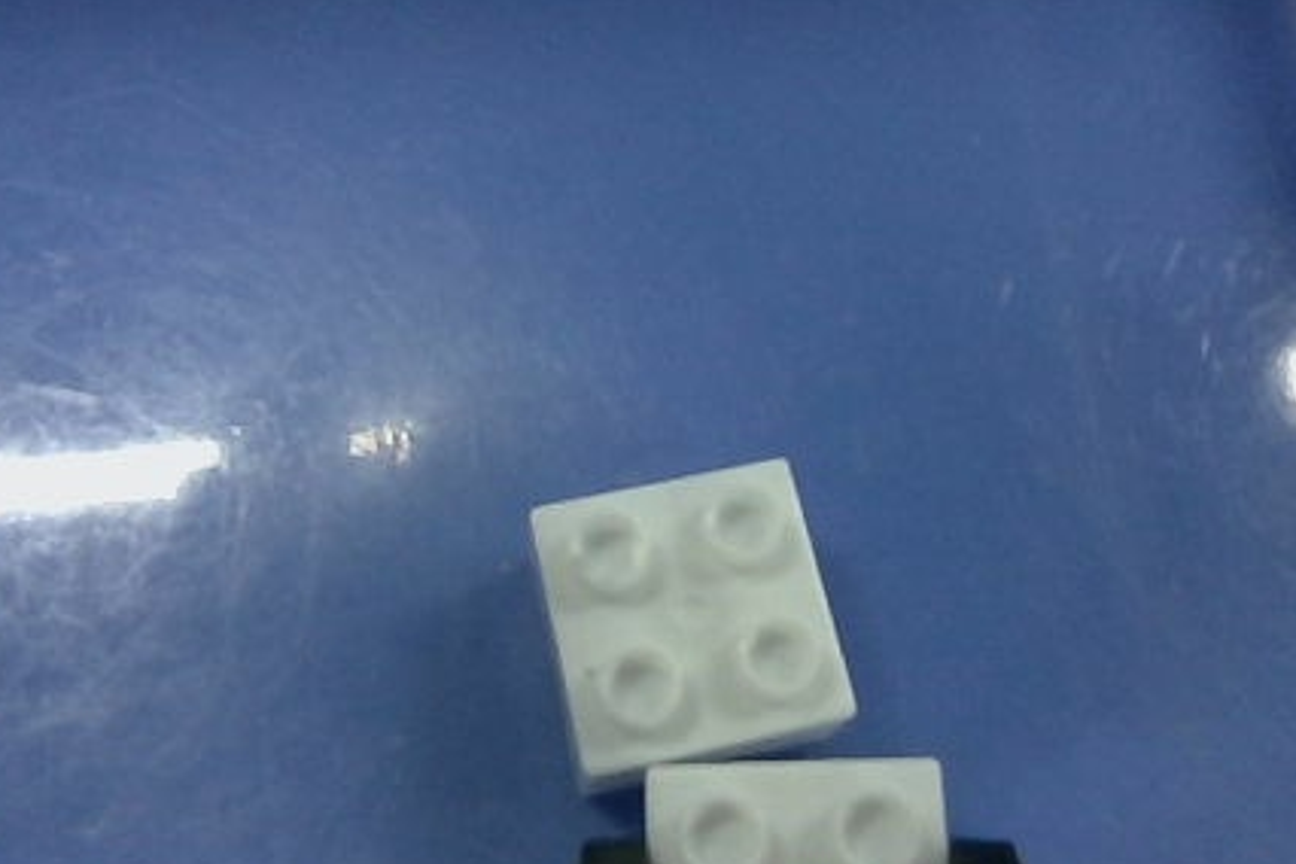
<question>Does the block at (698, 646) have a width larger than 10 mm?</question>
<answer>yes</answer>
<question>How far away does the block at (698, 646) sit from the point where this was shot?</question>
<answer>around 160 mm</answer>
